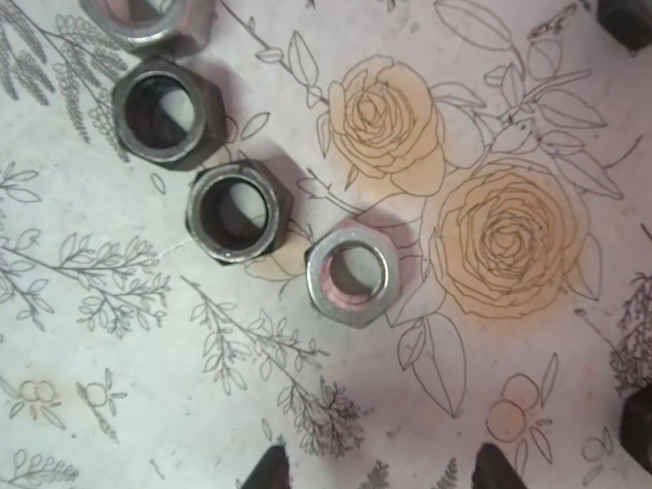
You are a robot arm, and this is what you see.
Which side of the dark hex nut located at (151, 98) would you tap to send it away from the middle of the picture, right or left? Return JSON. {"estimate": "right"}
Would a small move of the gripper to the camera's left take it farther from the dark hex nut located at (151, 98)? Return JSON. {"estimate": "no"}
